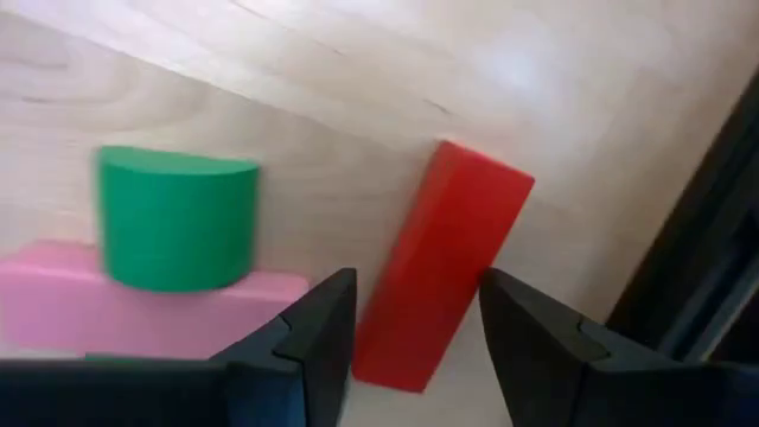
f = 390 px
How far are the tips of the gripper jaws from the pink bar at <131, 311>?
Approximately 81 mm
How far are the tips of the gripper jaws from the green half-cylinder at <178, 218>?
Approximately 66 mm
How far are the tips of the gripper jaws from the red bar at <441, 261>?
Approximately 9 mm
